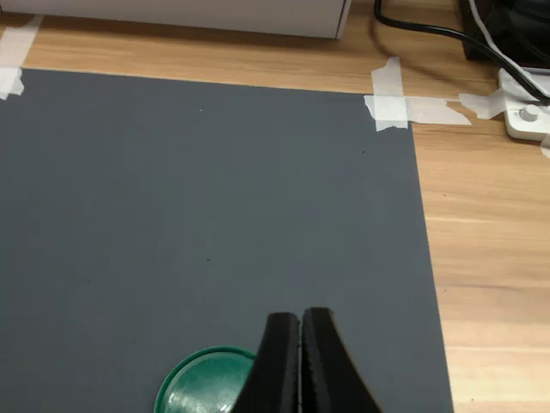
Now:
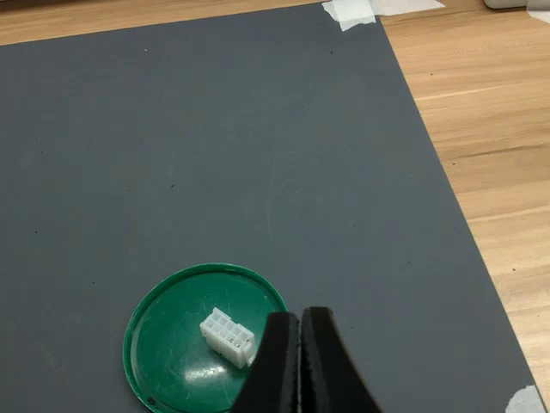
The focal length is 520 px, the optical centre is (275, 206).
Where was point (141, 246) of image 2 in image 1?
[176, 314]
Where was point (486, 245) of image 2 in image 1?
[456, 374]
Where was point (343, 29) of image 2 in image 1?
[377, 129]
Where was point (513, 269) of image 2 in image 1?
[472, 399]
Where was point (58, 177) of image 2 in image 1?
[111, 229]
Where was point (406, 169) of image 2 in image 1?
[407, 287]
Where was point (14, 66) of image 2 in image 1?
[79, 99]
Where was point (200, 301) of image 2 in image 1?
[220, 379]
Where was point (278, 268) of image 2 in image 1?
hidden
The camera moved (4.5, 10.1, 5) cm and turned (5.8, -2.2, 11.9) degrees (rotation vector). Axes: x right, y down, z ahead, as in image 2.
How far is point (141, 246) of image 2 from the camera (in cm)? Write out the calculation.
Same point in image 1: (176, 314)
Lens distortion: small
Without the rotation = (176, 314) rotated by (-5.8, 2.2, -11.9) degrees = (224, 386)
Shift in y = 386 - 246 = 140 px
Pixels from centre = 386 - 206 = 180 px
Depth = (focal length * move down - pixels from centre * move ahead) / shift = (520 * 10.1 - 180 * 5) / 140 = (5252 - 900) / 140 = 4352 / 140 = 31.1 cm
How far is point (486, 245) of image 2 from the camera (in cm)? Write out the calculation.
Same point in image 1: (456, 374)
Lens distortion: small
Without the rotation = (456, 374) rotated by (-5.8, 2.2, -11.9) degrees = (524, 391)
Shift in y = 391 - 245 = 146 px
Pixels from centre = 391 - 206 = 185 px
Depth = (focal length * move down - pixels from centre * move ahead) / shift = (520 * 10.1 - 185 * 5) / 146 = (5252 - 925) / 146 = 4327 / 146 = 29.6 cm
